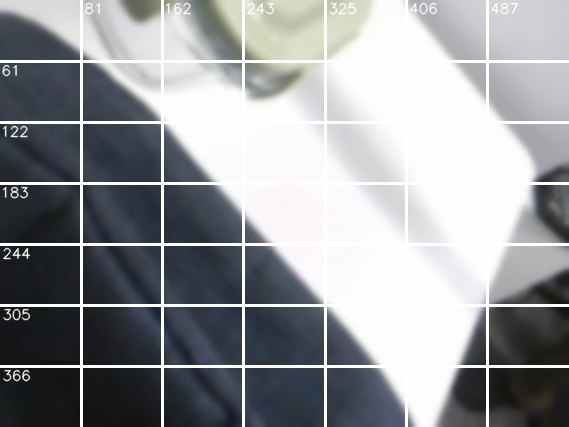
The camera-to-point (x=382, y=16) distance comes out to 67 centimetres.
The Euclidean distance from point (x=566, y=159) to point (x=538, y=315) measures 130 centimetres.
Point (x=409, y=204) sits 54 centimetres from the camera.
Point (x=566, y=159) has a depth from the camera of 78 centimetres.
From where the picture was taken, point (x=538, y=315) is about 197 centimetres away.
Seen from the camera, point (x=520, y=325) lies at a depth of 188 centimetres.
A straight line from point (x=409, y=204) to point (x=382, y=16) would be 22 centimetres long.
